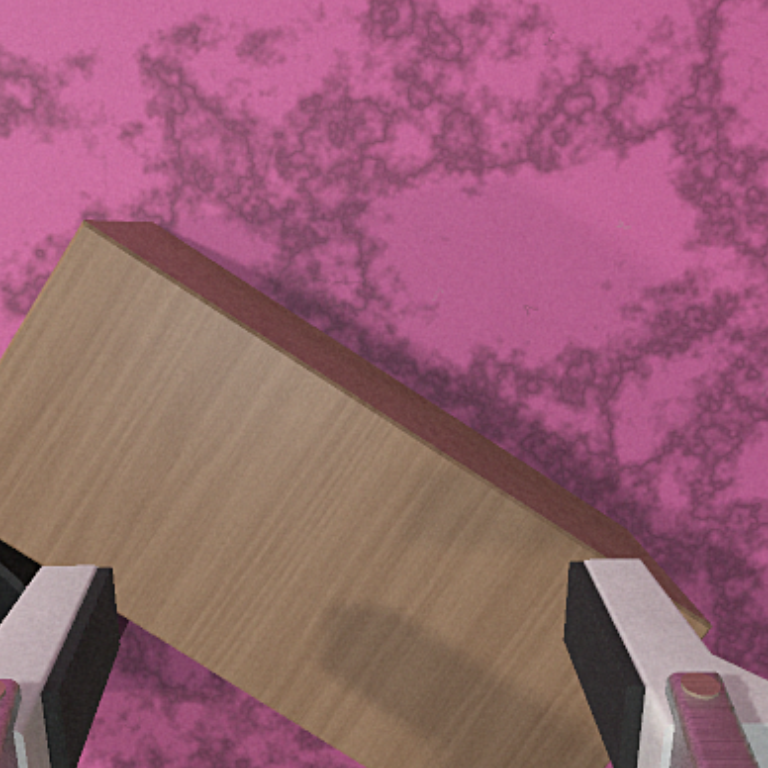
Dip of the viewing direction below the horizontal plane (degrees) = 81
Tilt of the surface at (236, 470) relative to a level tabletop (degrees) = 0
